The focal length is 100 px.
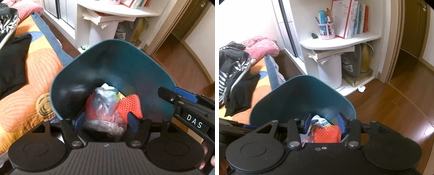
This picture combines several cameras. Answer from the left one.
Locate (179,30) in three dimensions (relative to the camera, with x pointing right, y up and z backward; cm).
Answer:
(129.4, 103.7, -119.4)

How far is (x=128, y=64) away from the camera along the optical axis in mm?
278

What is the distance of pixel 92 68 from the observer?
0.256 metres

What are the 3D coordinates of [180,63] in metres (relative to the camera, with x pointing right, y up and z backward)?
(0.942, 0.327, -1.001)

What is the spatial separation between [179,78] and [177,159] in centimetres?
114.2

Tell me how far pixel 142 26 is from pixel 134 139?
34.31 inches

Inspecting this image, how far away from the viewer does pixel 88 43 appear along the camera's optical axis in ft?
2.349

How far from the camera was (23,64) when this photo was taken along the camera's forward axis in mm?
196

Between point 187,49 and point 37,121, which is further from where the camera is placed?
point 187,49

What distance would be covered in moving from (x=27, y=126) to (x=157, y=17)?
3.249 ft

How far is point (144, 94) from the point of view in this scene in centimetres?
30.8

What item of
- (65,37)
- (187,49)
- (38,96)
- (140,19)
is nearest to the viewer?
(38,96)

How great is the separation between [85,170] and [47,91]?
229 mm

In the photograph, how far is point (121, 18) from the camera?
0.462 meters

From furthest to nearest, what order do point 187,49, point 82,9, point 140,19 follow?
point 187,49 > point 140,19 > point 82,9

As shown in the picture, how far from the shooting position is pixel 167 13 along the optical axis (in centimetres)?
48.7

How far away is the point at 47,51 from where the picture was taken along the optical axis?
24.1 centimetres

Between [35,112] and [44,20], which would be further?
[44,20]

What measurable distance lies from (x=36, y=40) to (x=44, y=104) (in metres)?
0.219

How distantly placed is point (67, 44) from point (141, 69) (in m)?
0.752

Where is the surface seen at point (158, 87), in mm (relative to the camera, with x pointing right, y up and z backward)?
(142, 4, -252)

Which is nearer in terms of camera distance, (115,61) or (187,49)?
(115,61)

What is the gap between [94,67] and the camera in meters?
0.260
